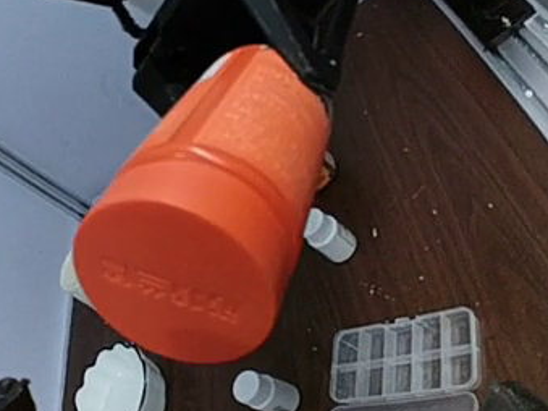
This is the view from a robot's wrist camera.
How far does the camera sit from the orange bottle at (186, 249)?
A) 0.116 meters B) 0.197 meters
A)
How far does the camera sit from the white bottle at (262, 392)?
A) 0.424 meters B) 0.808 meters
A)
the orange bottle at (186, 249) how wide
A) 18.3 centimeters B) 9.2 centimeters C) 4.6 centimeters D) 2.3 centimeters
C)
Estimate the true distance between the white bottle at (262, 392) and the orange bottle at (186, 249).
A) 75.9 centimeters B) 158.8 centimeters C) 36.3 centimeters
C)
